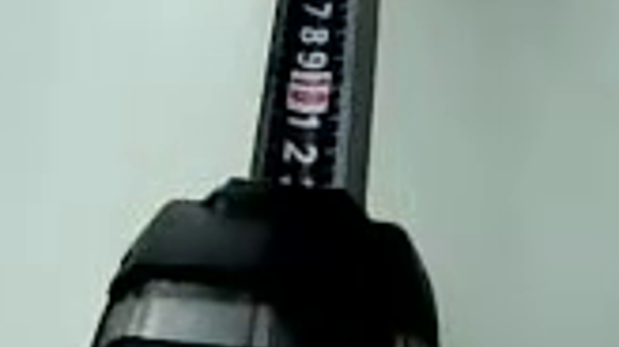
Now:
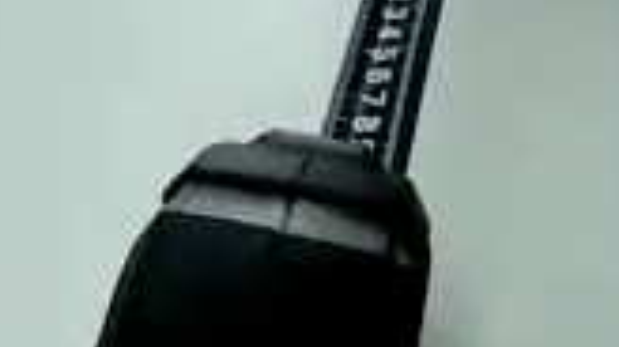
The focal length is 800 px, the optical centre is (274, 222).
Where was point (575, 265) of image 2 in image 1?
[531, 263]
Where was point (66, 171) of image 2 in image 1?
out of view
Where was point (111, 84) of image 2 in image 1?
[22, 118]
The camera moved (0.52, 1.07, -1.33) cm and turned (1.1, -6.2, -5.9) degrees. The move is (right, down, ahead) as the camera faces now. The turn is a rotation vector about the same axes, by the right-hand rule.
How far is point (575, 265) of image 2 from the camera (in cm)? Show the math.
Match in image 1: (531, 263)
Lens distortion: too large to triangulate
Depth by eye ≈ 20.8 cm
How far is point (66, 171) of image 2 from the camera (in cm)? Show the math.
Match in image 1: out of view, so can't triangulate
Depth by eye ≈ 22.5 cm
